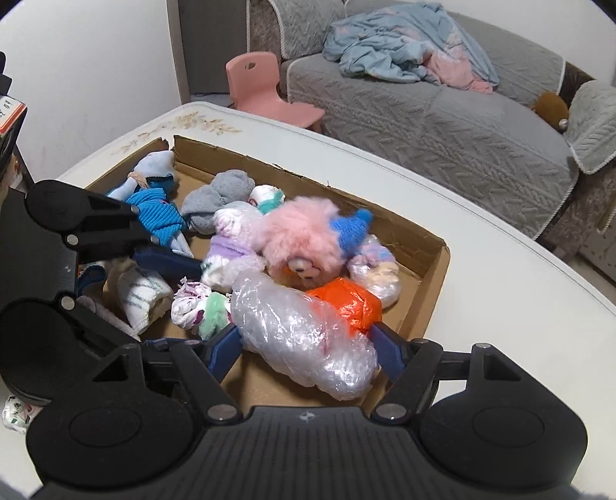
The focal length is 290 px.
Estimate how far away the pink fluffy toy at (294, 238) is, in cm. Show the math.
Real span ≈ 6.1 cm
Opposite edges: (260, 230), (353, 254)
Apparent span = √((353 - 260)² + (254 - 230)²) = 96 px
Distance = focal length · real span / apparent span = 290 · 6.1 / 96 = 18.4 cm
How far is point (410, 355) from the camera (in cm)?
9.7
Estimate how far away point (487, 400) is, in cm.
5.0
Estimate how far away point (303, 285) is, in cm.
17.9
